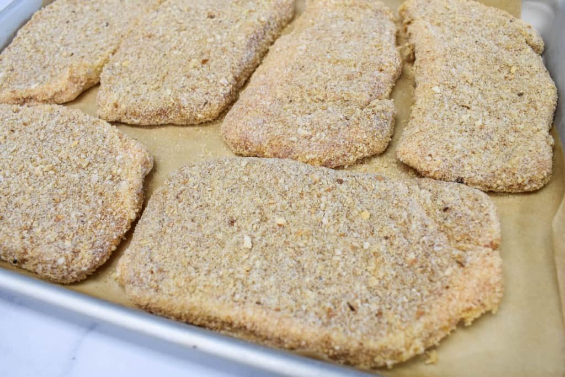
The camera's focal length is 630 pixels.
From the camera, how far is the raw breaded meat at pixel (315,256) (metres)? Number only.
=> 0.23
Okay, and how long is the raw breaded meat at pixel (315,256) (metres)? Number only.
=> 0.14
